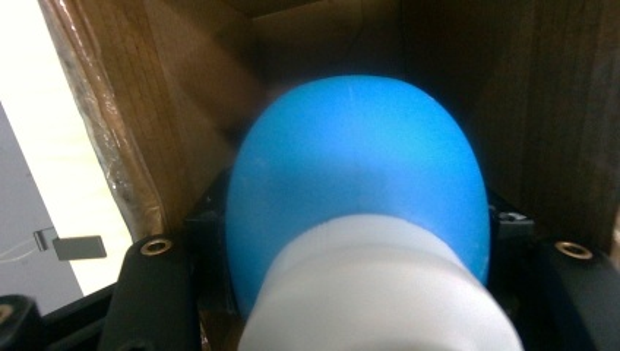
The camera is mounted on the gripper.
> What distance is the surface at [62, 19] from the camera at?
5.4 centimeters
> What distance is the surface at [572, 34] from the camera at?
7.1 centimeters
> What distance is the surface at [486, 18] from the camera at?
10.3 centimeters
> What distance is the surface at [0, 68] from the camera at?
23.9 centimeters
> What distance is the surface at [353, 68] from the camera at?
20.6 centimeters
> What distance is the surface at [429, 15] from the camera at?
14.5 centimeters
